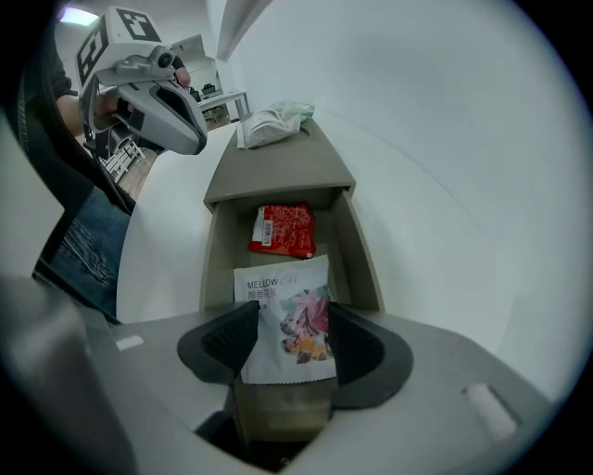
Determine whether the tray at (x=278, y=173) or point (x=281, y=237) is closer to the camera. The tray at (x=278, y=173).
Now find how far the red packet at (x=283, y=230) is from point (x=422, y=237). That's roughly 175 millimeters.
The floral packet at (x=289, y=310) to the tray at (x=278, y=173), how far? About 105 millimeters, straight-line.
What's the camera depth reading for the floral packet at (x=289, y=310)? It's 97 millimeters away.
